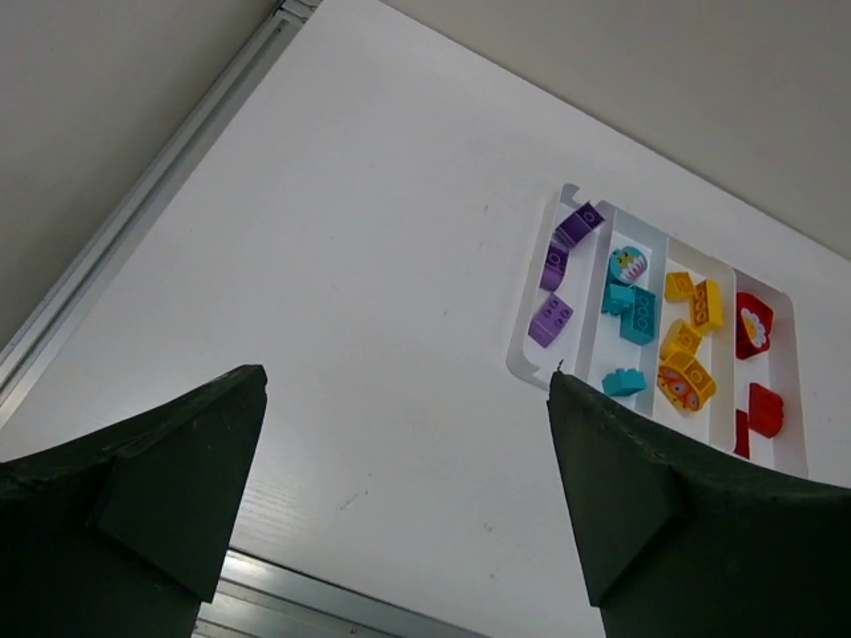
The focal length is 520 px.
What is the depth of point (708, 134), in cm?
74.9
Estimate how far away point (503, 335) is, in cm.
56.0
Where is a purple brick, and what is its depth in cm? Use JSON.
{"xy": [553, 315], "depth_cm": 56.6}
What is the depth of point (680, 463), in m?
0.081
